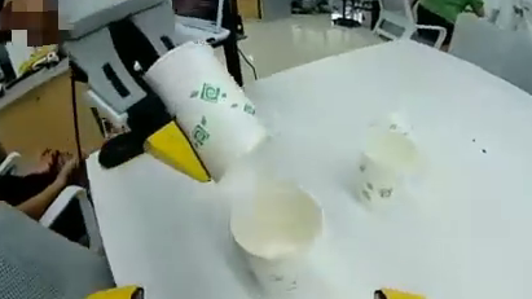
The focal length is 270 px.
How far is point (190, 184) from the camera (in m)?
0.394
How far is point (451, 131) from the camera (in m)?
0.437
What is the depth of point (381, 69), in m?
0.681
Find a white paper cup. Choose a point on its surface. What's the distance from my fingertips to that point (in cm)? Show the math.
Where the fingertips would meet: at (279, 270), depth ≈ 12.8 cm
White paper cup: at (276, 223), depth ≈ 20.7 cm
Ahead = object depth - fingertip depth = 20.7 - 12.8 = 7.9 cm
Right of the fingertips ≈ 0.4 cm
Down from the fingertips ≈ -0.6 cm
Straight-line distance = √(ahead² + right² + down²) = √(7.9² + 0.4² + (-0.6)²) = 7.9 cm
